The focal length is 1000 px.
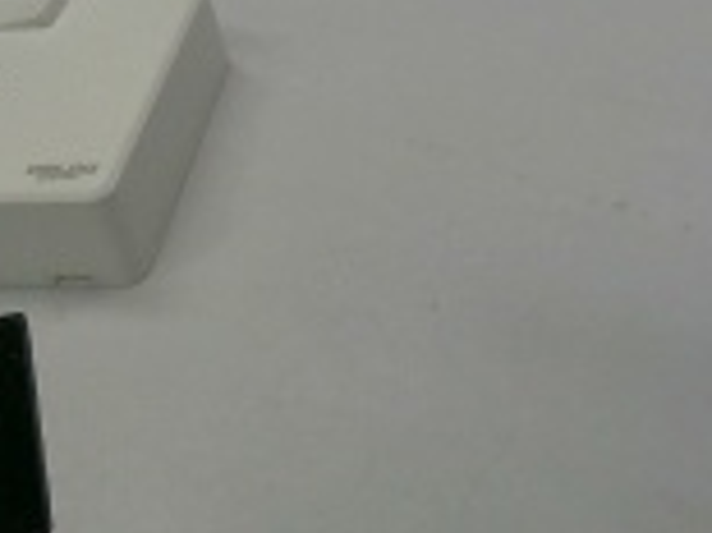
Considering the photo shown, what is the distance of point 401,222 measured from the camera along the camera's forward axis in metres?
0.213

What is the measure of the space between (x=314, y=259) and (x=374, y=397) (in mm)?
40

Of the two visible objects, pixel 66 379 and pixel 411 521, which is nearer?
pixel 411 521

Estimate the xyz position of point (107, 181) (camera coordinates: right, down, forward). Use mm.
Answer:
(-48, -16, 197)

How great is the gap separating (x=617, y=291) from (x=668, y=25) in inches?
3.89

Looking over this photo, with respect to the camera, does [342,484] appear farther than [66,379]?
No

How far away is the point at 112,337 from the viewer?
199 mm

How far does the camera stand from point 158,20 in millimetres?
239

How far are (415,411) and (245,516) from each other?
0.034 metres

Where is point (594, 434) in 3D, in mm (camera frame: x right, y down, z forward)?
(40, 28, 166)

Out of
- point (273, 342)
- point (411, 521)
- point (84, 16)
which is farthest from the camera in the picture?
point (84, 16)

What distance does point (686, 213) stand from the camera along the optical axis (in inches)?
7.98

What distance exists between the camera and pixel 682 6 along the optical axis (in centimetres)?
26.0

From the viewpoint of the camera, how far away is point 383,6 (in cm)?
28.0

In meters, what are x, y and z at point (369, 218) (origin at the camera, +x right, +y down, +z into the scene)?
(0.003, -0.010, 0.215)

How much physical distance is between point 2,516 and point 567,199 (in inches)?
5.90

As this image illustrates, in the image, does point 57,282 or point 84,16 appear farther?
point 84,16

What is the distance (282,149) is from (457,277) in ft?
0.204

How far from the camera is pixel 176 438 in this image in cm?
17.8

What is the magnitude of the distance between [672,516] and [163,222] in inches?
4.84

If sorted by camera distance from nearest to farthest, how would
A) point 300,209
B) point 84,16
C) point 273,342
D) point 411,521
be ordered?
1. point 411,521
2. point 273,342
3. point 300,209
4. point 84,16

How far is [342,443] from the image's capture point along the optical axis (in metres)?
0.172

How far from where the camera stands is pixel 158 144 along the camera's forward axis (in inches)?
8.56
